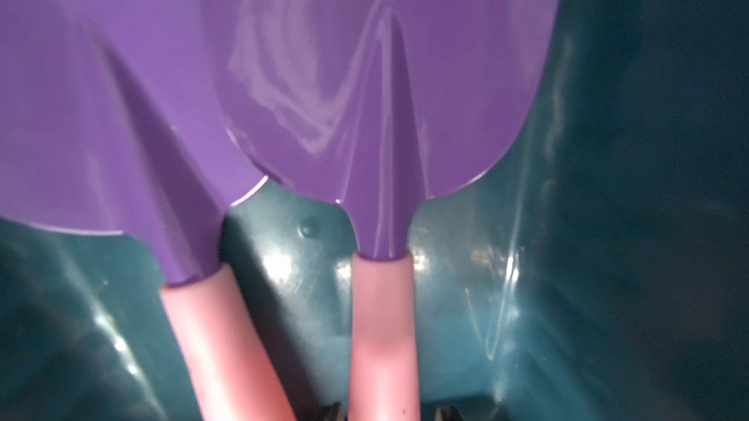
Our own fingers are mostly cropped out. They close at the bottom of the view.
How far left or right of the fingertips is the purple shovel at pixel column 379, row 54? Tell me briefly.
About 5 millimeters left.
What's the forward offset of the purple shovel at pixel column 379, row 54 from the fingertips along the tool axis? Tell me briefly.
Something like 15 millimeters.
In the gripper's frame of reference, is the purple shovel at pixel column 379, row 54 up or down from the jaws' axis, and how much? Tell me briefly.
Move 90 millimeters up.
